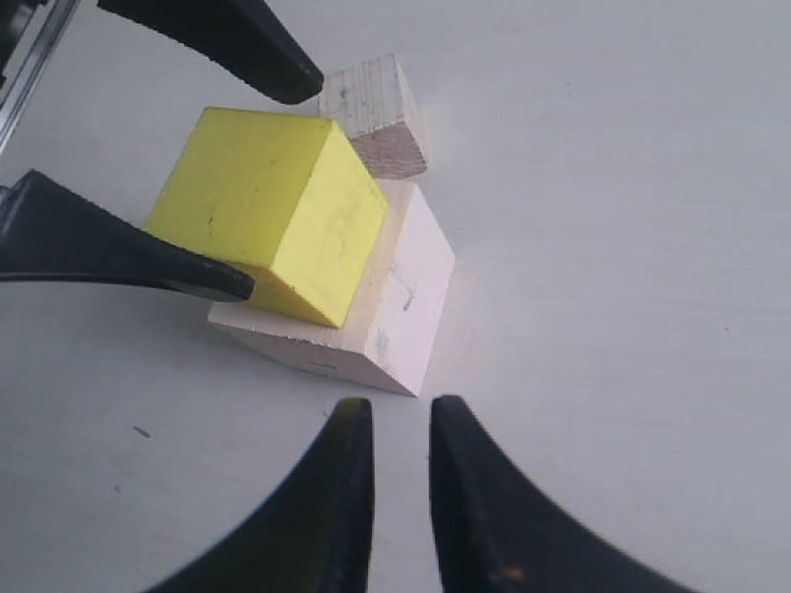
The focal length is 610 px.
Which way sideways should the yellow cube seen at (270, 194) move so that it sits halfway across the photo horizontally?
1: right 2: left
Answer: 1
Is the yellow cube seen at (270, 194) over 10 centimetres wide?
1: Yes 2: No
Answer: 2
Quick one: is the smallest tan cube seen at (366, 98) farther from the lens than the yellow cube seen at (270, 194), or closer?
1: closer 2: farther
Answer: 2
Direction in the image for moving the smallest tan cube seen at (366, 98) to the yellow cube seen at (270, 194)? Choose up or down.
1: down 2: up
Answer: 1
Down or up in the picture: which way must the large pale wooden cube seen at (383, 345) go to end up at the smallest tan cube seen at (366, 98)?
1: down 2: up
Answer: 2
